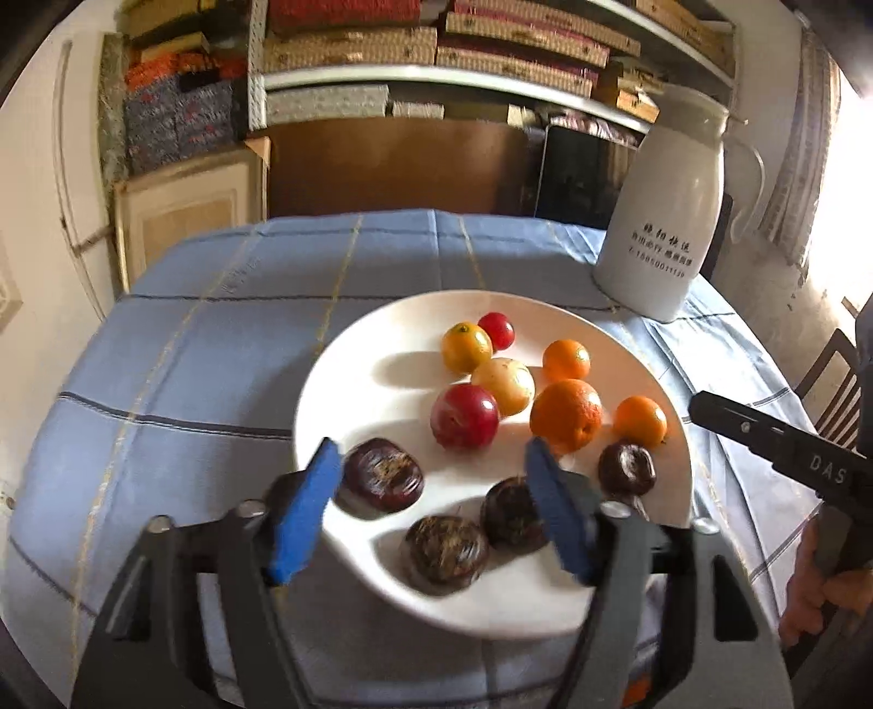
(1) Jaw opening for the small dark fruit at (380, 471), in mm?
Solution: 42 mm
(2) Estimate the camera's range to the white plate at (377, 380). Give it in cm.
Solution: 23.4 cm
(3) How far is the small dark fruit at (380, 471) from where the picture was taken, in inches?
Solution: 6.4 in
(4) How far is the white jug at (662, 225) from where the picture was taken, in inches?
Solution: 11.4 in
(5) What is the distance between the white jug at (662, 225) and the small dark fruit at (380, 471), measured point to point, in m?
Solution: 0.375 m
